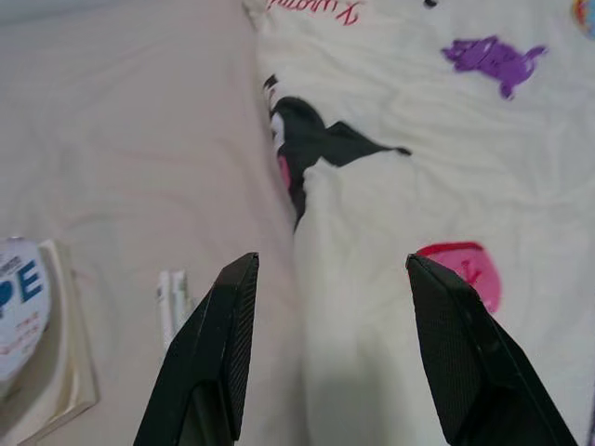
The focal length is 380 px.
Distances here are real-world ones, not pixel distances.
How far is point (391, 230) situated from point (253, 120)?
26.8 centimetres

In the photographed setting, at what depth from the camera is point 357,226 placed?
1.122 ft

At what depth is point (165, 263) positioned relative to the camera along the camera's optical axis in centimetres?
40.9

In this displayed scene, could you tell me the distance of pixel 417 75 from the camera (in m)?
0.45

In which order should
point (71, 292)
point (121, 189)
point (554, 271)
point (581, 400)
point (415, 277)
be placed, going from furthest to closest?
point (121, 189) → point (71, 292) → point (554, 271) → point (581, 400) → point (415, 277)

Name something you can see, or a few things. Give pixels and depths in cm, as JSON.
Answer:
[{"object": "quilt", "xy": [437, 167], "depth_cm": 37.1}]

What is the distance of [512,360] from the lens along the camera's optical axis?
2.72 inches

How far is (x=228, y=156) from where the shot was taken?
0.48 m

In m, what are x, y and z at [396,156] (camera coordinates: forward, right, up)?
(0.384, 0.100, 0.065)

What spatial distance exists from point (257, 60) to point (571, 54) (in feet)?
1.27

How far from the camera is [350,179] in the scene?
1.219ft

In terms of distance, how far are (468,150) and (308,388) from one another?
27.3 centimetres

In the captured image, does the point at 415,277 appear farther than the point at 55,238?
No

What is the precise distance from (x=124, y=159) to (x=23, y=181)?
5.54 inches

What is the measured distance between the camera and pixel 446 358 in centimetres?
8.4

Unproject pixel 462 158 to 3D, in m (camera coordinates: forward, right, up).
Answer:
(0.375, 0.163, 0.061)

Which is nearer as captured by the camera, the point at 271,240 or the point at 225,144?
the point at 271,240

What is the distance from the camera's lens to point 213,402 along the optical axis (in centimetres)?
6.8
